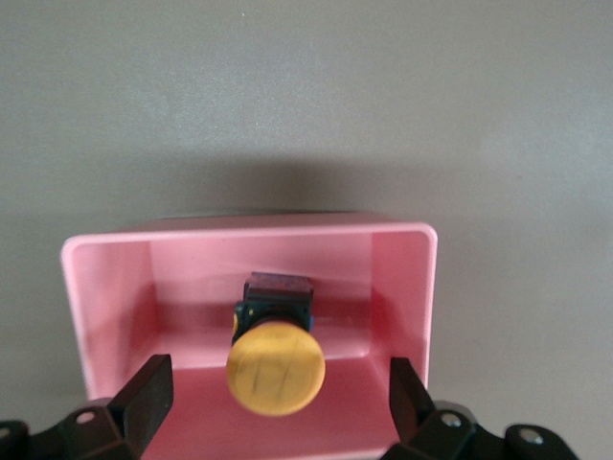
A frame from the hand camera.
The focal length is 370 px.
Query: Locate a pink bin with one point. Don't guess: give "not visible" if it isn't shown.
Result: column 91, row 307
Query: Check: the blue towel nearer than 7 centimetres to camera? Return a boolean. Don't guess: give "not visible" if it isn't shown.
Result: not visible
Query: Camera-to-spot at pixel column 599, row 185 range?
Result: 22.6 centimetres
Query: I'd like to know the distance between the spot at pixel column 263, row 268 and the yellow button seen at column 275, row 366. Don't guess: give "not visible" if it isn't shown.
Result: 7.9 centimetres
